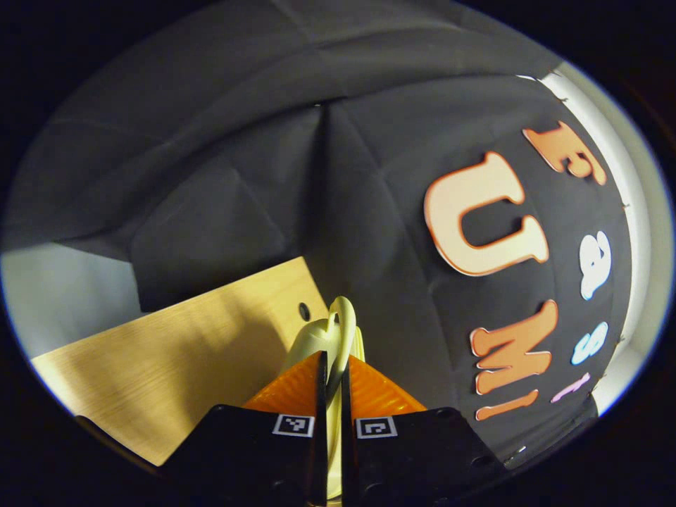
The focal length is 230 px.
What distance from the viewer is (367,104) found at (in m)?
0.55

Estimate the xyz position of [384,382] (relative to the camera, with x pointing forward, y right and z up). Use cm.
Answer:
(10.3, 2.5, -7.9)

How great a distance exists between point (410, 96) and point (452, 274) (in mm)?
627

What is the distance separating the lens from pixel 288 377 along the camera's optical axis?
0.355 feet

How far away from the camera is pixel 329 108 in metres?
0.56

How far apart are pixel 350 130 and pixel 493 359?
37.96 inches

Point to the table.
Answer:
[182,358]

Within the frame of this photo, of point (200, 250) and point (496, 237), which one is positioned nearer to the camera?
point (496, 237)

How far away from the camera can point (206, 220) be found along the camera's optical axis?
703 millimetres

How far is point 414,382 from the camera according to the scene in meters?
0.68

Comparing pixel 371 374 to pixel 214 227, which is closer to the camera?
pixel 371 374

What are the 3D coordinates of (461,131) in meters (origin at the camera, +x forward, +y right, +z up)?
(0.492, 0.360, 0.407)

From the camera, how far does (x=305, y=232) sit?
27.94 inches

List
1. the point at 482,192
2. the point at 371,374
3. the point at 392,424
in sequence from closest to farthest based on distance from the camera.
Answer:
1. the point at 392,424
2. the point at 371,374
3. the point at 482,192

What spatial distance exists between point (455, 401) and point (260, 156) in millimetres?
1273

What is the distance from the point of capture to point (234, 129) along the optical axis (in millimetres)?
521

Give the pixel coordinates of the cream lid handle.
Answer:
(337, 328)

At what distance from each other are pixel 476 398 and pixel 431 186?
3.020 ft

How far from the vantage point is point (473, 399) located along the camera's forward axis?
0.60 metres
